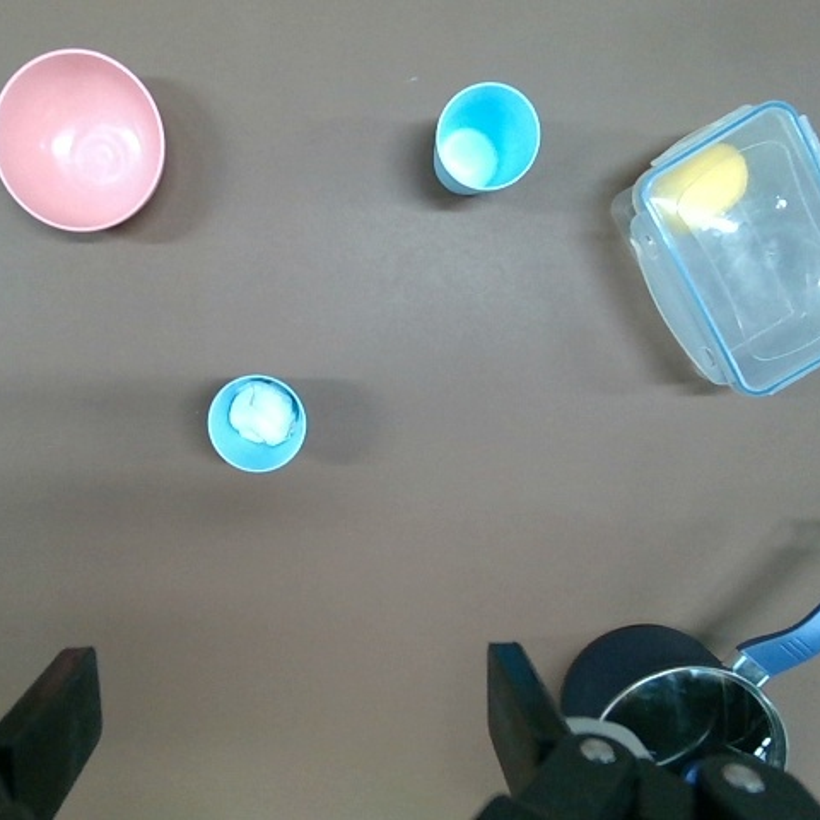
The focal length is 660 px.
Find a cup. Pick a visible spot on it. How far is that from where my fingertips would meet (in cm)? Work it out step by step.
Where the fingertips would meet: at (295, 653), depth ≈ 16.4 cm
Cup: at (489, 127), depth ≈ 54.5 cm
Ahead = object depth - fingertip depth = 54.5 - 16.4 = 38.1 cm
Right of the fingertips ≈ 13.5 cm
Down from the fingertips ≈ -29.6 cm
Total distance = √(ahead² + right² + down²) = √(38.1² + 13.5² + (-29.6)²) = 50.1 cm
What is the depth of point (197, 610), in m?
0.628
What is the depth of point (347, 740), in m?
0.651
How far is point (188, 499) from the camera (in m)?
0.611
